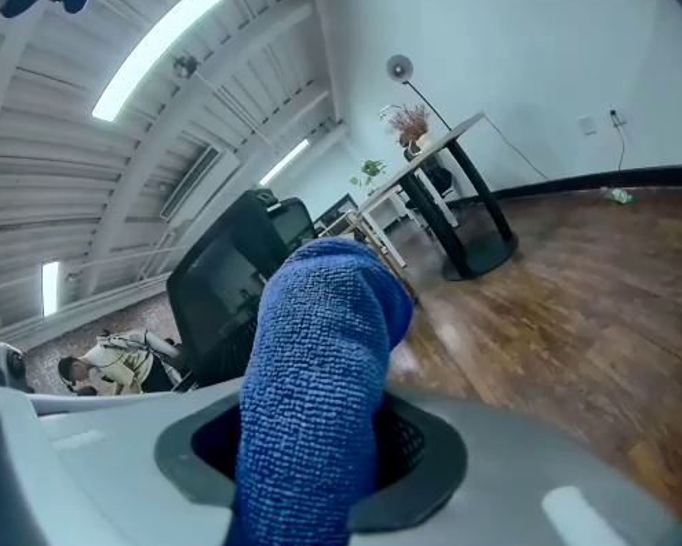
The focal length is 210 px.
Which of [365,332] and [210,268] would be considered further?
[210,268]

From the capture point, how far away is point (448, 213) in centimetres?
209.0

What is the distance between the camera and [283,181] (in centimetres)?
451.2

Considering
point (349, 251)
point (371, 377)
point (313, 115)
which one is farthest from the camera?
point (313, 115)

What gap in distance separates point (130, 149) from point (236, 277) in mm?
2680

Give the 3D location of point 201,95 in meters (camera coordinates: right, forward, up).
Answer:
(-1.334, 1.425, 1.827)

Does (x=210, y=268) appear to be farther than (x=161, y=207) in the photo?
No

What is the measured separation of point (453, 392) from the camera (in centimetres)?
67.5

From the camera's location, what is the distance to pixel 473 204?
89.87 inches

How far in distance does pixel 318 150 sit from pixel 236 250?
4550mm

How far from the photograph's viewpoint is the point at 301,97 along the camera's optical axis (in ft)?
9.393

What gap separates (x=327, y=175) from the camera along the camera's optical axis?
471.8 cm

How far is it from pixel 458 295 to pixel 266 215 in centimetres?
113.3

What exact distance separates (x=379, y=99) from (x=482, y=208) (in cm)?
184.2

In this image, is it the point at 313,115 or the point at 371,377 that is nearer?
the point at 371,377

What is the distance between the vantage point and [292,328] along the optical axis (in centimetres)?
6.3

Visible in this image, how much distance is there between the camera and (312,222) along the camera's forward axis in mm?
1202

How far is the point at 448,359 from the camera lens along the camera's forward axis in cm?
83.1

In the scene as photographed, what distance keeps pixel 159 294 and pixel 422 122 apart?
226.80 inches

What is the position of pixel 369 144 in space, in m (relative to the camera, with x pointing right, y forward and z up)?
(0.614, 3.666, 2.469)

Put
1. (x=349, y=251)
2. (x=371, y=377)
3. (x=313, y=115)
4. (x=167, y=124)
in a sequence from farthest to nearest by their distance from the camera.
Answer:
(x=313, y=115) > (x=167, y=124) > (x=349, y=251) > (x=371, y=377)

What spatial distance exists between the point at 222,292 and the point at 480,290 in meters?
1.220

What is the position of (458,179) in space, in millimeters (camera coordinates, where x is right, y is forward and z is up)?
(1431, 2278, 1101)
